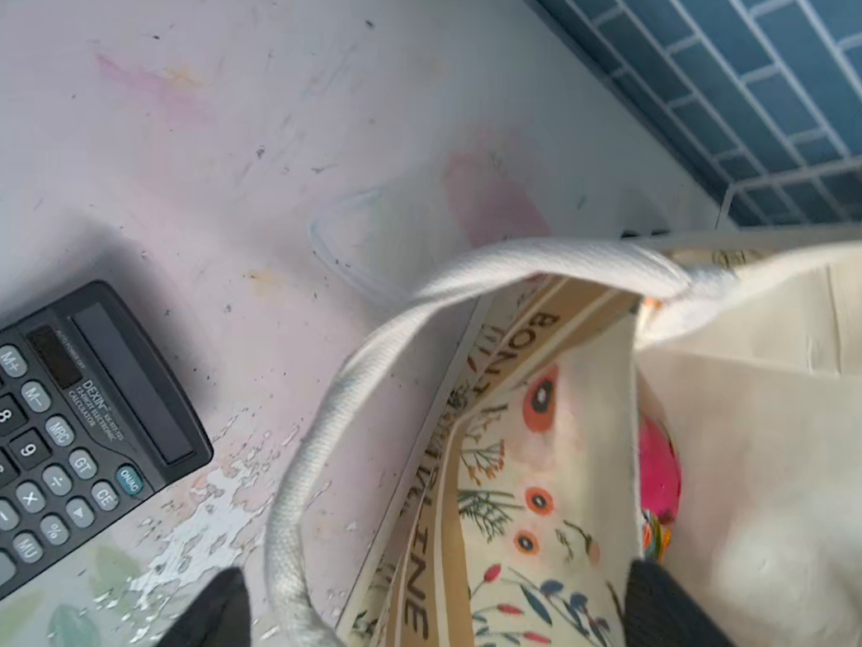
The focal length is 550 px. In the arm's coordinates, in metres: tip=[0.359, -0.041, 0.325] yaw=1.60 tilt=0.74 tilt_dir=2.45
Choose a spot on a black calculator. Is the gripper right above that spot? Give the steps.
Black calculator: pixel (13, 447)
Spot straight below the gripper: (183, 386)
Gap right in the picture ≈ -0.084 m
Gap up in the picture ≈ -0.026 m
Picture right, in the arm's axes = (cos(yaw), sin(yaw)) = (cos(1.60), sin(1.60)) = (-0.029, 1.000)
Picture up, in the arm's axes = (-sin(yaw), cos(yaw)) = (-1.000, -0.029)
Move = gap right × picture right + gap up × picture up = -0.084 × (-0.029, 1.000) + (-0.026) × (-1.000, -0.029) = (0.028, -0.083) m
Goal = tip + move = (0.359, -0.041) + (0.028, -0.083) = (0.387, -0.124) m
Length of the move = √(0.028² + (-0.083)²) = 0.088 m
Lined up (within 0.02 m)? 0.088 ≥ 0.02, so no
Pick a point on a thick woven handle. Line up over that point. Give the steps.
Thick woven handle: pixel (618, 266)
Spot straight below the gripper: (183, 386)
Gap right in the picture ≈ 0.111 m
Gap up in the picture ≈ 0.058 m
Picture right, in the arm's axes = (cos(yaw), sin(yaw)) = (cos(1.60), sin(1.60)) = (-0.029, 1.000)
Picture up, in the arm's axes = (-sin(yaw), cos(yaw)) = (-1.000, -0.029)
Move = gap right × picture right + gap up × picture up = 0.111 × (-0.029, 1.000) + 0.058 × (-1.000, -0.029) = (-0.061, 0.109) m
Goal = tip + move = (0.359, -0.041) + (-0.061, 0.109) = (0.298, 0.068) m
Length of the move = √((-0.061)² + 0.109²) = 0.125 m
Lined up before moving (within 0.02 m)? 0.125 ≥ 0.02, so no
